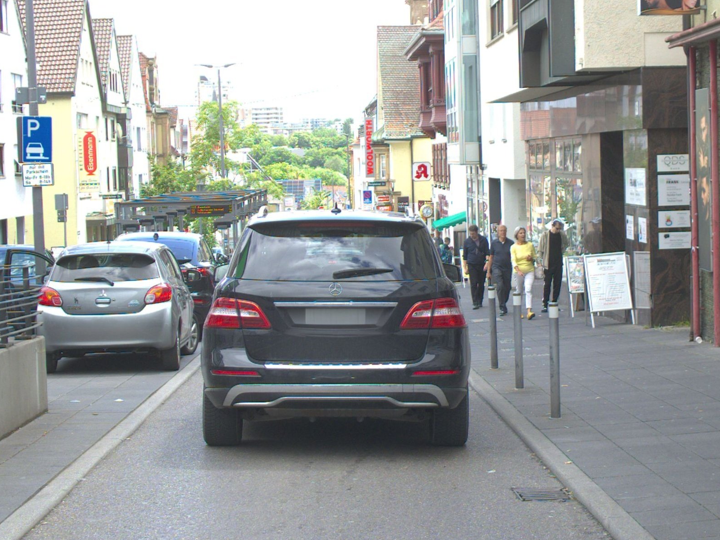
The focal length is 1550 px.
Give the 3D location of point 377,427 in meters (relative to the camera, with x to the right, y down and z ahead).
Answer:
(0.14, 1.28, 12.67)

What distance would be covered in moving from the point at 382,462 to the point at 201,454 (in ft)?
4.27

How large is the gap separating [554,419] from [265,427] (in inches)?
111

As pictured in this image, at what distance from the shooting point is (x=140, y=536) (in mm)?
7932

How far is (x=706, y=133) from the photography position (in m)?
18.5

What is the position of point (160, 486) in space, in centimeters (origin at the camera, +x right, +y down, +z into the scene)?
(-123, 133, 956)

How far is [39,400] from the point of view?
1258 centimetres

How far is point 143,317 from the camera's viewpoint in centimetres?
1724

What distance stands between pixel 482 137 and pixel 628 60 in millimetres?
23437

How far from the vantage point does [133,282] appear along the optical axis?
17.3 m

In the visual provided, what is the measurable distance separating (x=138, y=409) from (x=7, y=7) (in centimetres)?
4538

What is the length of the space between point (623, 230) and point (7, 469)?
56.1 ft

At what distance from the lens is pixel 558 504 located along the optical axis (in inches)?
358

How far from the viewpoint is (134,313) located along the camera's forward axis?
17246mm

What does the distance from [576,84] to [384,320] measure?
16.3 meters

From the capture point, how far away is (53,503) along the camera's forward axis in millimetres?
8874

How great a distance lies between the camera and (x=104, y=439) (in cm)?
1165

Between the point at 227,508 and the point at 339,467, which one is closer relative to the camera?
the point at 227,508

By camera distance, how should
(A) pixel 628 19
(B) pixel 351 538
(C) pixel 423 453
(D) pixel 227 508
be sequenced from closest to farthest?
(B) pixel 351 538 < (D) pixel 227 508 < (C) pixel 423 453 < (A) pixel 628 19

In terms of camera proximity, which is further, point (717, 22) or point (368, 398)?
point (717, 22)

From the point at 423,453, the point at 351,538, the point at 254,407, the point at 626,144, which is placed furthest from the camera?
the point at 626,144

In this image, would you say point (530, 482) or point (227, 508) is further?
point (530, 482)

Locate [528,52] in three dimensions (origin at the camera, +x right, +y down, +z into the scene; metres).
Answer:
(3.23, -4.13, 29.72)
